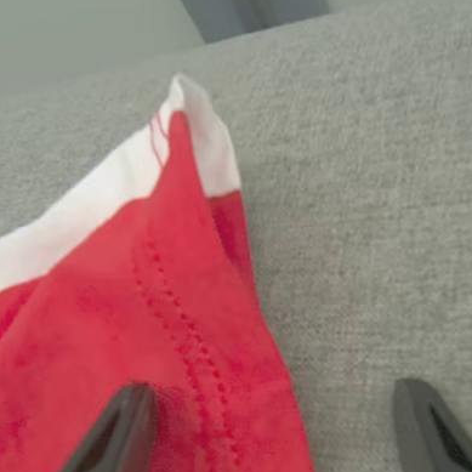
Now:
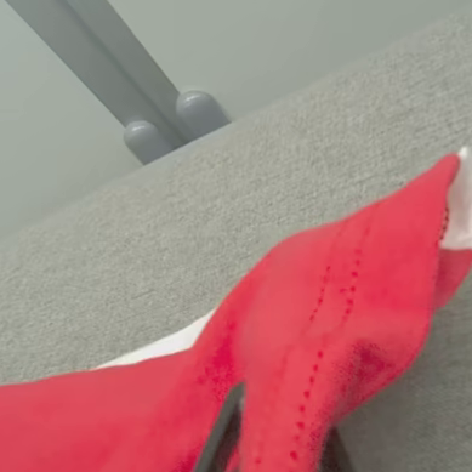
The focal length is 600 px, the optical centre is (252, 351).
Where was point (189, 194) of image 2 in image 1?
[327, 158]
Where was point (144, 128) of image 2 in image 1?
out of view
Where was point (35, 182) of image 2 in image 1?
[39, 5]
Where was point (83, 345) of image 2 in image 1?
hidden
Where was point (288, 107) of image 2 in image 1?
out of view
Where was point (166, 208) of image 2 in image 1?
[276, 171]
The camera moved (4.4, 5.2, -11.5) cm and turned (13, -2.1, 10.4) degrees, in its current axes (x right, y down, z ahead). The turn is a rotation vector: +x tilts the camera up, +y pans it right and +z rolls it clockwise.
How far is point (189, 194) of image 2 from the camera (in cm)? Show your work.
In image 1: (327, 158)
Lens distortion: small
Without the rotation = (327, 158) rotated by (-13, 2.1, -10.4) degrees = (323, 287)
Shift in x = 323 − 189 = 134 px
Pixels from centre = 323 − 252 = 71 px
Depth = (focal length × move right − pixels from centre × move ahead) / shift = (600 × 4.4 − 71 × (-11.5)) / 134 = (2640 − (-816.5)) / 134 = 3456.5 / 134 = 25.8 cm
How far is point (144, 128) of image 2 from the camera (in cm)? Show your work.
In image 1: out of view, so can't triangulate
Depth by eye ≈ 60.1 cm
